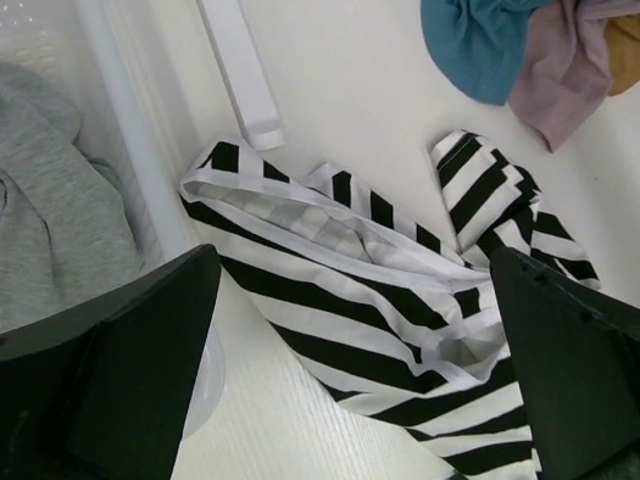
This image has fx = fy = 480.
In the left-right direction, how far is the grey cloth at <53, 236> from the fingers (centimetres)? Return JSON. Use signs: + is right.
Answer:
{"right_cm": -17.5}
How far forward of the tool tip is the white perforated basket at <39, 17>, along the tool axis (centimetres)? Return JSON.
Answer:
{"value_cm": 25.3}
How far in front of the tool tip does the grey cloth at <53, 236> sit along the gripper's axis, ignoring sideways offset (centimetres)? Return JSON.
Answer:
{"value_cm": 7.3}
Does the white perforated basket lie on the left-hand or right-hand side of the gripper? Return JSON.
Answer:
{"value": "left"}
